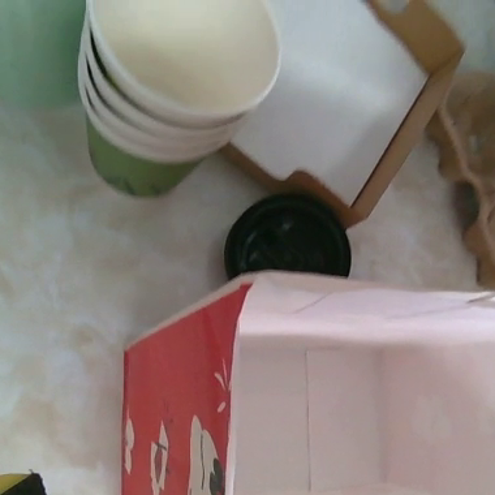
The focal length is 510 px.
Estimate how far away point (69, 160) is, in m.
0.348
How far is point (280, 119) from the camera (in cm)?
40.9
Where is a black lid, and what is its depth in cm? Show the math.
Pixel: (287, 237)
Opposite edges: (226, 235), (346, 234)
Apparent size = sqrt((346 - 226)^2 + (235 - 234)^2) = 120 px
Real size: about 8.7 cm
Distance from the camera = focal length * real size / apparent size = 510 * 8.7 / 120 = 37.0 cm
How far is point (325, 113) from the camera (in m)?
0.428
